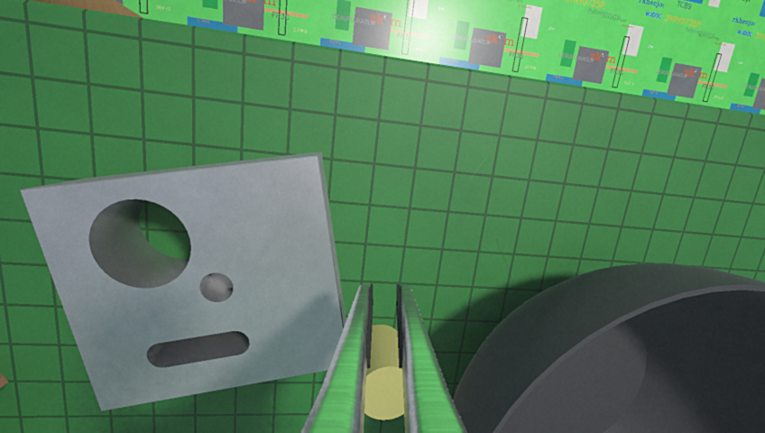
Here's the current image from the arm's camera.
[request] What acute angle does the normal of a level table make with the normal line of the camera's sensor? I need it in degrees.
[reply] 15
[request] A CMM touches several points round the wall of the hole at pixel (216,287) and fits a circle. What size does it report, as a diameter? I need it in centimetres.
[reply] 1.5
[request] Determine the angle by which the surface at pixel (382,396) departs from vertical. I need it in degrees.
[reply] 90
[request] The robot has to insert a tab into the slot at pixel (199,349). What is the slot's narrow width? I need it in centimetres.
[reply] 1.4
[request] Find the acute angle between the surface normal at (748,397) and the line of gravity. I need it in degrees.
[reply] 67
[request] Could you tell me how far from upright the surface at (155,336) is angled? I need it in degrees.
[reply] 90
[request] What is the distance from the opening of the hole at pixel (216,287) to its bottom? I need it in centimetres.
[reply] 1.6
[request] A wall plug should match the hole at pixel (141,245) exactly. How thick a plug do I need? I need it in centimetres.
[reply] 4.3
